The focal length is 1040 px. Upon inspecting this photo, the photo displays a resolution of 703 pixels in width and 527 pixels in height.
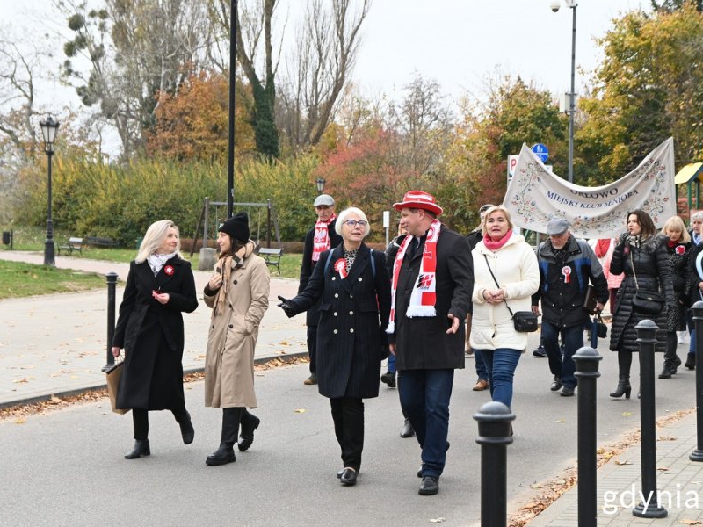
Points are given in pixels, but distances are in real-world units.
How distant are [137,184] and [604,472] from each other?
151 ft

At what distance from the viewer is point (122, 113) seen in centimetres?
5844

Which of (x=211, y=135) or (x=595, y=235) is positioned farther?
(x=211, y=135)

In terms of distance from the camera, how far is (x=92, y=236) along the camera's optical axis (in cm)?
4772

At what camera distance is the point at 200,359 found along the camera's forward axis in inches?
499

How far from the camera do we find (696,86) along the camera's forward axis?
38.7 metres

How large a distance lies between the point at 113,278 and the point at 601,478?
6370 mm

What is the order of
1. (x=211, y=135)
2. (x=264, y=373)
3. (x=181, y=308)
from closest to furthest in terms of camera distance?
1. (x=181, y=308)
2. (x=264, y=373)
3. (x=211, y=135)

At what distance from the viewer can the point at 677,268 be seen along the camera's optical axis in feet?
40.9

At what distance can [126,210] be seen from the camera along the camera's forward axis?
49.0 meters

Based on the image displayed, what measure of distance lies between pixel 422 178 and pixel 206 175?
1300 cm

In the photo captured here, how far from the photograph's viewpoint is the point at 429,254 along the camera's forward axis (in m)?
6.69

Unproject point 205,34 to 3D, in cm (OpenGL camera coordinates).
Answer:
(-797, 1246, -5648)

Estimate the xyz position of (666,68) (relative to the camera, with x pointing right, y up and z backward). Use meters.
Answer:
(12.08, 7.50, -39.69)

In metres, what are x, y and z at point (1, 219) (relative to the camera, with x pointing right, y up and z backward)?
(-17.86, 2.26, -52.97)

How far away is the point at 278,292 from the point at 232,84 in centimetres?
484

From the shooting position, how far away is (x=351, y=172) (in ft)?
137

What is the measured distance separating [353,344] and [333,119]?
52966 millimetres

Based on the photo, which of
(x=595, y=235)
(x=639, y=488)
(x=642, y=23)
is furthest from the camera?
(x=642, y=23)

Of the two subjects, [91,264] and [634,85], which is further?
[634,85]

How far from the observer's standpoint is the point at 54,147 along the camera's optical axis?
5577 centimetres

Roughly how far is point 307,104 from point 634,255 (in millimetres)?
47321

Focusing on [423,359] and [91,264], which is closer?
[423,359]
